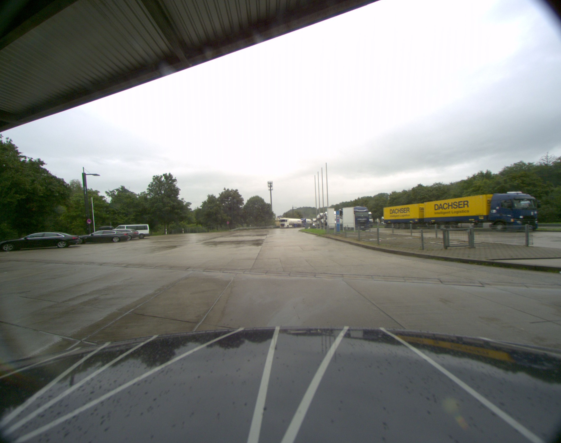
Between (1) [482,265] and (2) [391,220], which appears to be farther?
(2) [391,220]

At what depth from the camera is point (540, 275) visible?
5.55 meters

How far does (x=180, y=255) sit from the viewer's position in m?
11.3

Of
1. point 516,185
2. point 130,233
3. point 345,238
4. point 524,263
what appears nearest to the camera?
point 524,263

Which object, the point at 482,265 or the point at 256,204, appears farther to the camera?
the point at 256,204

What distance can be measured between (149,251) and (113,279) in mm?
8018

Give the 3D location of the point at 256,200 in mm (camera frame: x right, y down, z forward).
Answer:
(-7685, -6702, 64697)

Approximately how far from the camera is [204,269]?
7.49 metres

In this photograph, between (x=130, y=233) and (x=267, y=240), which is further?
(x=130, y=233)

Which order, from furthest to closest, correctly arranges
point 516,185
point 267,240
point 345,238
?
1. point 516,185
2. point 267,240
3. point 345,238

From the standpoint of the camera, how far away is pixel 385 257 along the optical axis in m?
9.09

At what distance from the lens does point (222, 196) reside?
57.8 metres

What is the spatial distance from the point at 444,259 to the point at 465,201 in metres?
23.0

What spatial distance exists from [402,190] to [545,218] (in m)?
27.6

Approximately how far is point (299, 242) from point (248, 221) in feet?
153

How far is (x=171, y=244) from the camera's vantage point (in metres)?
18.6

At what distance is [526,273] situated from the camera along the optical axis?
5.75m

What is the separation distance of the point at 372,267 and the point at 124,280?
8.44 m

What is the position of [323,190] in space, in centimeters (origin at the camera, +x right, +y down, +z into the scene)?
(665, -471, 3166)

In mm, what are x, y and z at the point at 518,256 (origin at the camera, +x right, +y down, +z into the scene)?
(8715, 1286, 7554)

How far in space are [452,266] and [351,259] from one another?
333 cm

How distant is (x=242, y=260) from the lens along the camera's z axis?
923cm

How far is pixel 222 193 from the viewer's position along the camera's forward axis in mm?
61605
